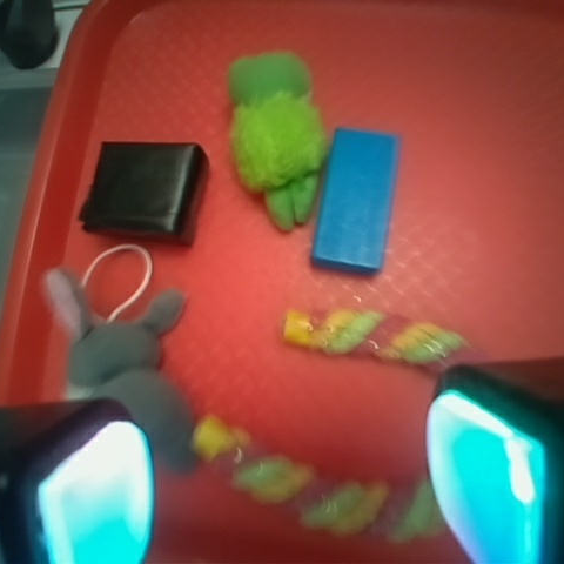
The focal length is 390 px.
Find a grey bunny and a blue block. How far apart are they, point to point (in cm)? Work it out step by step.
Grey bunny: pixel (114, 357), depth ~ 14.5 cm
Blue block: pixel (362, 169), depth ~ 16.1 cm
Difference in the image plane ~ 12.2 cm
Depth difference = 16.1 - 14.5 = 1.6 cm
Distance = sqrt(difference in the image plane**2 + depth difference**2) = sqrt(12.2**2 + 1.6**2) = 12.3 cm
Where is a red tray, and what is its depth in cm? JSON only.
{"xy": [521, 105], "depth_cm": 17.9}
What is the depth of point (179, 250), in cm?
17.5
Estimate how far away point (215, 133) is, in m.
0.186
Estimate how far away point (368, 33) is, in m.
0.190
